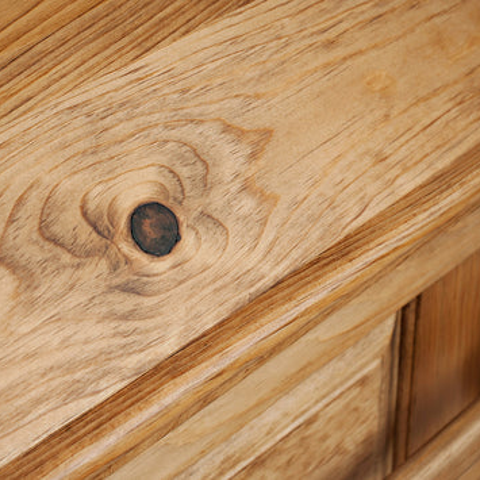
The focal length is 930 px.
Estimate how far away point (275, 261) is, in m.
0.348
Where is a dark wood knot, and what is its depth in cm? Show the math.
Position in the image: (154, 229)
Edges: (142, 204), (166, 253)
Span in pixels = √((166 − 142)² + (253 − 204)²) = 55 px
True span ≈ 2.0 cm
Distance = focal length × true span ÷ span in pixels = 930 × 2.0 ÷ 55 = 33.8 cm
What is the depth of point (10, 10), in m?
0.336
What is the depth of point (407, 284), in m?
0.394
